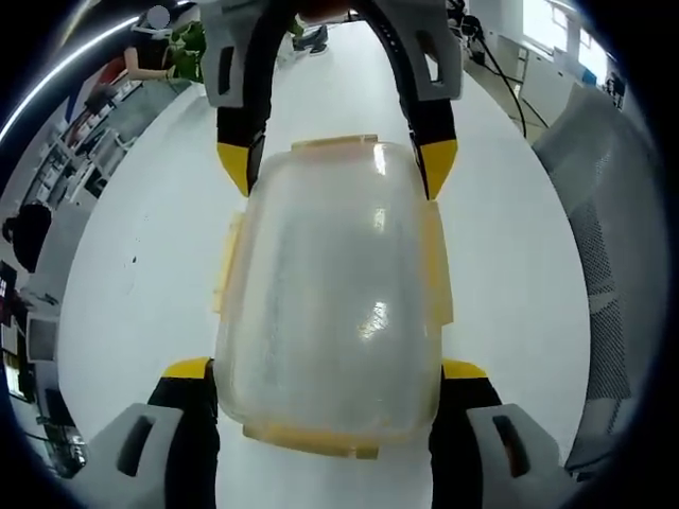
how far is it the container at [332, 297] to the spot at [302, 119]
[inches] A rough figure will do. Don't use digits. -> Eleven inches.
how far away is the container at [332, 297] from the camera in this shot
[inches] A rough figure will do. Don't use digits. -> Four inches.
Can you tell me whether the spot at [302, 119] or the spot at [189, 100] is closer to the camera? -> The spot at [302, 119].
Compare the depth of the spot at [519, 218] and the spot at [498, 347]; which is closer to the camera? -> The spot at [498, 347].
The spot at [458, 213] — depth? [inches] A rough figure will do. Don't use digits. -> Seven inches.
